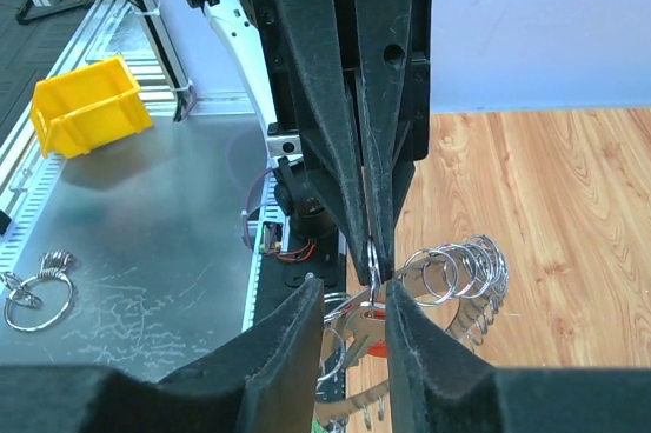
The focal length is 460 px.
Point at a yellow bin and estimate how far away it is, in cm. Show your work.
Location: (90, 107)
Edge pixels: (36, 126), (138, 92)
Size in the image = √((138 − 36)² + (126 − 92)²) = 108 px
Real size ≈ 17.7 cm
Depth = focal length × real size ÷ size in the image = 460 × 17.7 ÷ 108 = 75.4 cm
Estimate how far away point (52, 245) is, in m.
0.657
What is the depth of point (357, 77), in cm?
17.0
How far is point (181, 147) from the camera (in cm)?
77.2
